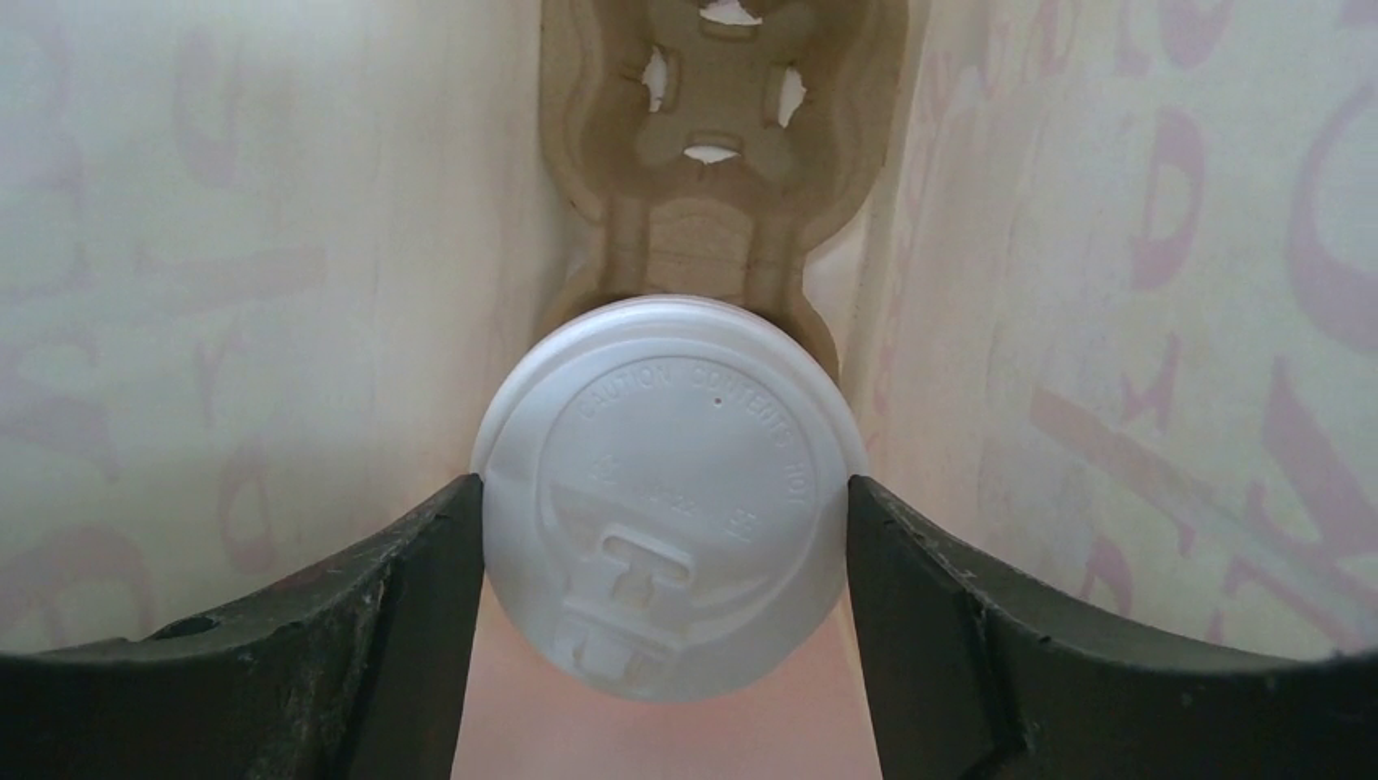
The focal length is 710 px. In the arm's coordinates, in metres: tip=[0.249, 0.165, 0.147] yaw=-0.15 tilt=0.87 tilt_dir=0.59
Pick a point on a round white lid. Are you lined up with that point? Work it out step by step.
Round white lid: pixel (667, 450)
Spot straight below the gripper: (670, 491)
Gap right in the picture: about 0.000 m
Gap up in the picture: about 0.009 m
Picture right, in the arm's axes = (cos(yaw), sin(yaw)) = (cos(-0.15), sin(-0.15)) = (0.989, -0.149)
Picture up, in the arm's axes = (-sin(yaw), cos(yaw)) = (0.149, 0.989)
Move = gap right * picture right + gap up * picture up = 0.000 * (0.989, -0.149) + 0.009 * (0.149, 0.989) = (0.001, 0.009) m
New position = tip + move = (0.249, 0.165) + (0.001, 0.009) = (0.250, 0.174) m
Distance to move = sqrt(0.001^2 + 0.009^2) = 0.009 m
Lined up (within 0.02 m)? 0.009 < 0.02, so yes
